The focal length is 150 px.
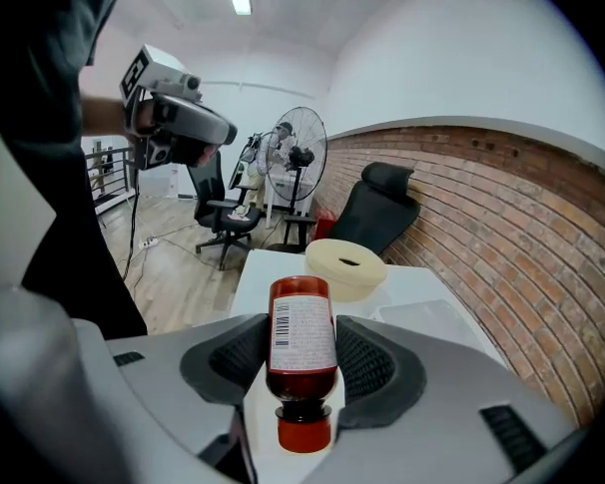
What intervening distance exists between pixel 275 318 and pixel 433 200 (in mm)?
920

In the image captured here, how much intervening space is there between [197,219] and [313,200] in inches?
78.18

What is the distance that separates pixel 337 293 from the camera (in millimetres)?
361

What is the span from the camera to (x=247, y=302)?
308 mm

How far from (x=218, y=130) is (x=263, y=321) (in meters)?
0.175

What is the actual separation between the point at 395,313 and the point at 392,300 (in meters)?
0.184

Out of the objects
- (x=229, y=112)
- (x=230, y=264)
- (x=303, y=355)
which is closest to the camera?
(x=303, y=355)

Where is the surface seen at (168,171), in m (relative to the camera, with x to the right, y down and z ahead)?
(-2.671, -1.427, 2.272)

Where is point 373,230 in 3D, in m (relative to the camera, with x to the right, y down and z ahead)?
(0.421, -0.072, 0.844)

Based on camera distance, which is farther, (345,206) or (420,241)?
(345,206)

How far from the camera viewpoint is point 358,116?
43.93 inches

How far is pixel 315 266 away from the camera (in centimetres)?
35.5

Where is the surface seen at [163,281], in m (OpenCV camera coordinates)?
(-1.188, 0.336, 0.997)

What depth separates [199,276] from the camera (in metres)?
1.174

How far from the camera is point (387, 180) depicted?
2.479ft

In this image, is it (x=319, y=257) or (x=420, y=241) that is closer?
(x=319, y=257)

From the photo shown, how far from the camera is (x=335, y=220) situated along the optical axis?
5.221ft

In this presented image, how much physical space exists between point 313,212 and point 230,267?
66.95 inches

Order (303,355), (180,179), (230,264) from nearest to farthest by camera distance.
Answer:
(303,355) < (230,264) < (180,179)

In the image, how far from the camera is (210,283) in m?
1.149

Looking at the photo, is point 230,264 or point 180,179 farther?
point 180,179

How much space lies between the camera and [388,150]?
37.75 inches

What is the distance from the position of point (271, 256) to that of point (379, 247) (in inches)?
24.42
